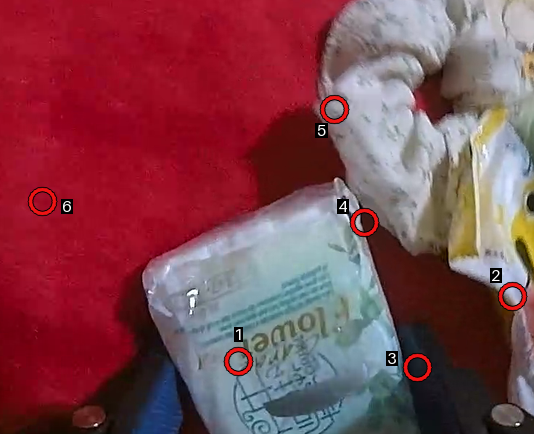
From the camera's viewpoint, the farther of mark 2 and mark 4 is mark 4.
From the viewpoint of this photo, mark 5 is 106 mm away.
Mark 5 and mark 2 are 70 mm apart.
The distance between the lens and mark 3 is 96 mm.
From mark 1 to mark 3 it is 42 mm.
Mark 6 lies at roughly 99 mm from the camera.
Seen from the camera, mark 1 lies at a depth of 97 mm.
